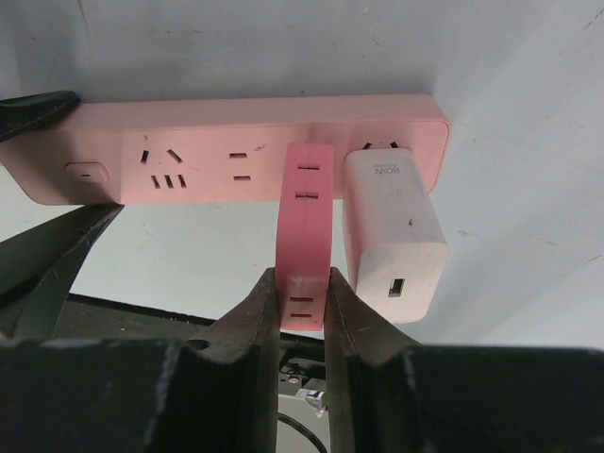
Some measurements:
Q: The charger @ (x=397, y=249) would end up on which side, right or left, if the picture were turned through 360°?
A: right
Q: Would the charger @ (x=397, y=249) survive a crop that discards the left half of the image?
A: yes
